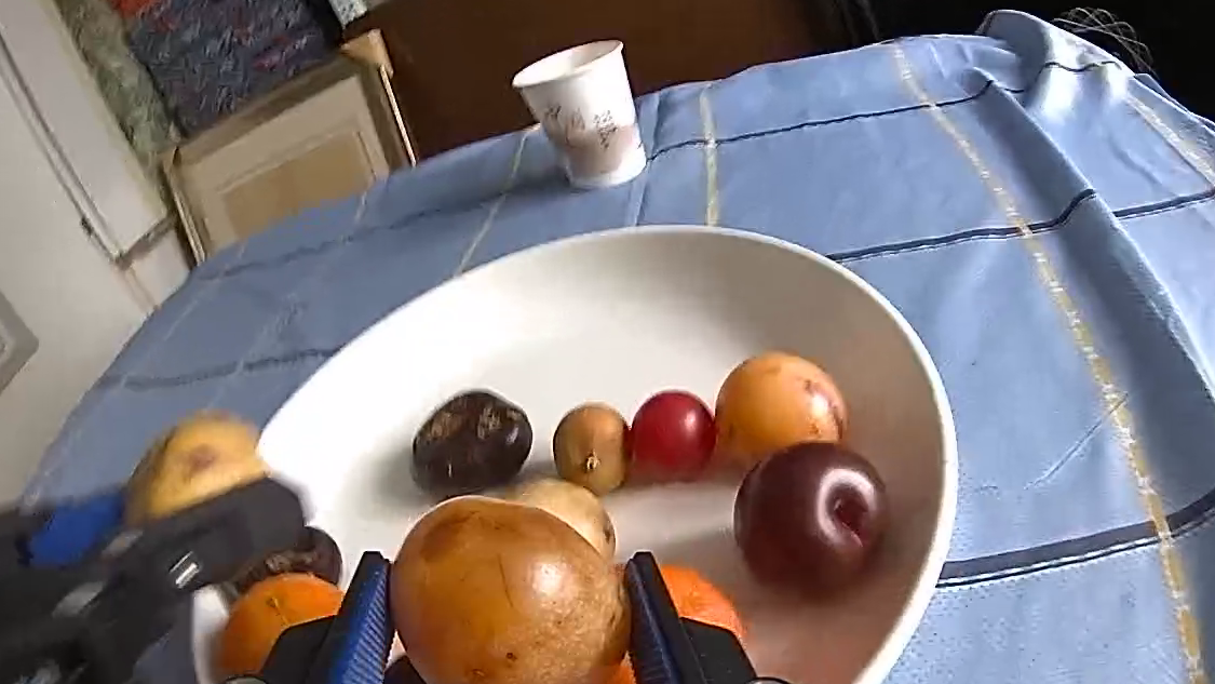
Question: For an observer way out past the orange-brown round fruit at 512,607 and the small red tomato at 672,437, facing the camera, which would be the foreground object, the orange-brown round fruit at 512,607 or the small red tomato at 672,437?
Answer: the small red tomato

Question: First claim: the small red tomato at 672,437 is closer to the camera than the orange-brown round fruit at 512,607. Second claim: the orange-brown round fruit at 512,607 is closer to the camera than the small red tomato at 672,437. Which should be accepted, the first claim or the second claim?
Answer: the second claim

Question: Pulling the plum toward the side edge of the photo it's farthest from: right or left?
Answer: left

